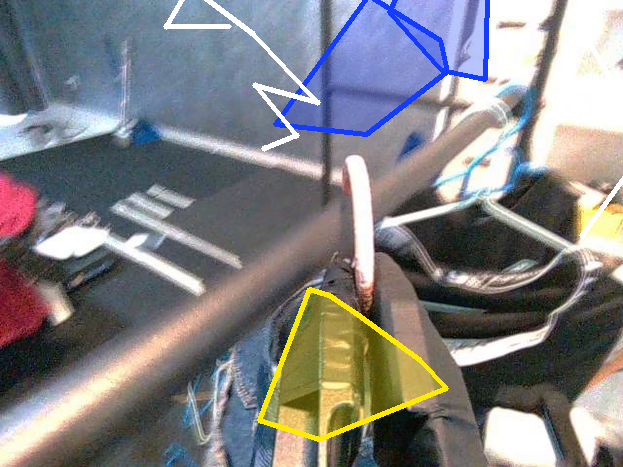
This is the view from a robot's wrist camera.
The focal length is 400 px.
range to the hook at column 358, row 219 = 91 millimetres
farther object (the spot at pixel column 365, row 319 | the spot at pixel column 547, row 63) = The spot at pixel column 547, row 63
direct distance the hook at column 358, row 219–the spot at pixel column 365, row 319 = 23 millimetres
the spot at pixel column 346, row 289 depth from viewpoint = 83 millimetres
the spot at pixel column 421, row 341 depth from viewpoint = 69 millimetres
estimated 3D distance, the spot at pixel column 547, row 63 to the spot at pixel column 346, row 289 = 630 millimetres
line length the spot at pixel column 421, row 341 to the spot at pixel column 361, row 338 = 11 millimetres
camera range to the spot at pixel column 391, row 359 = 66 millimetres
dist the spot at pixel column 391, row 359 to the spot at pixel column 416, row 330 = 8 millimetres
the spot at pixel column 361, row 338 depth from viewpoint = 73 millimetres
